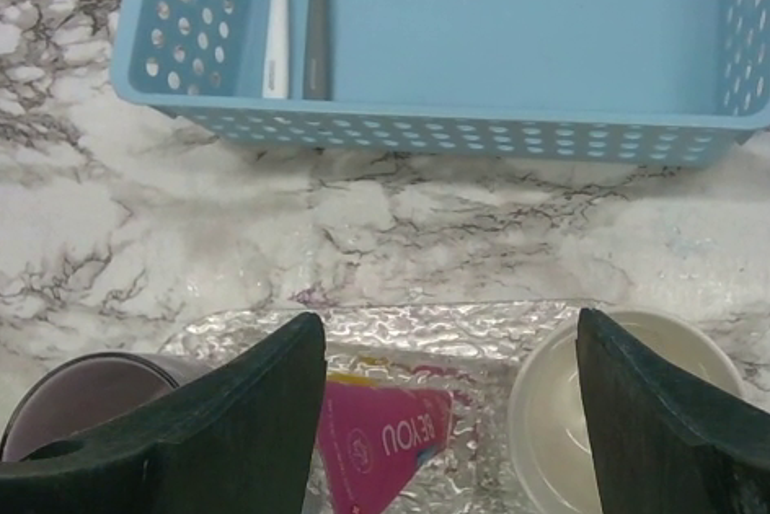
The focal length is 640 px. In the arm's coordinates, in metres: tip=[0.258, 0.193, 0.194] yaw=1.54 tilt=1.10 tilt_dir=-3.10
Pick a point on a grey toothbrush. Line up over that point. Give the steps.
Grey toothbrush: at (318, 36)
Spot straight below the gripper: (521, 362)
Offset right in the picture ≈ -0.108 m
Offset up in the picture ≈ 0.183 m
Picture right, in the arm's axes = (cos(yaw), sin(yaw)) = (cos(1.54), sin(1.54)) = (0.031, 1.000)
Picture up, in the arm's axes = (-sin(yaw), cos(yaw)) = (-1.000, 0.031)
Move = offset right * picture right + offset up * picture up = -0.108 * (0.031, 1.000) + 0.183 * (-1.000, 0.031) = (-0.186, -0.102) m
New position = tip + move = (0.258, 0.193) + (-0.186, -0.102) = (0.072, 0.091) m
Length of the move = sqrt((-0.186)^2 + (-0.102)^2) = 0.212 m
Lined up before the move (within 0.02 m)? 0.212 >= 0.02, so no
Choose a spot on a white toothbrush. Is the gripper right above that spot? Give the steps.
White toothbrush: at (276, 64)
Spot straight below the gripper: (521, 362)
Offset right in the picture ≈ -0.132 m
Offset up in the picture ≈ 0.168 m
Picture right, in the arm's axes = (cos(yaw), sin(yaw)) = (cos(1.54), sin(1.54)) = (0.031, 1.000)
Picture up, in the arm's axes = (-sin(yaw), cos(yaw)) = (-1.000, 0.031)
Move = offset right * picture right + offset up * picture up = -0.132 * (0.031, 1.000) + 0.168 * (-1.000, 0.031) = (-0.172, -0.127) m
New position = tip + move = (0.258, 0.193) + (-0.172, -0.127) = (0.086, 0.066) m
Length of the move = sqrt((-0.172)^2 + (-0.127)^2) = 0.214 m
Lined up (within 0.02 m)? 0.214 >= 0.02, so no
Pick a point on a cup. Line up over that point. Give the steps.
Cup: at (552, 452)
Spot straight below the gripper: (521, 362)
Offset right in the picture ≈ 0.017 m
Offset up in the picture ≈ -0.036 m
Picture right, in the arm's axes = (cos(yaw), sin(yaw)) = (cos(1.54), sin(1.54)) = (0.031, 1.000)
Picture up, in the arm's axes = (-sin(yaw), cos(yaw)) = (-1.000, 0.031)
Move = offset right * picture right + offset up * picture up = 0.017 * (0.031, 1.000) + (-0.036) * (-1.000, 0.031) = (0.037, 0.016) m
New position = tip + move = (0.258, 0.193) + (0.037, 0.016) = (0.295, 0.209) m
Length of the move = sqrt(0.037^2 + 0.016^2) = 0.040 m
Lined up before the move (within 0.02 m)? 0.040 >= 0.02, so no
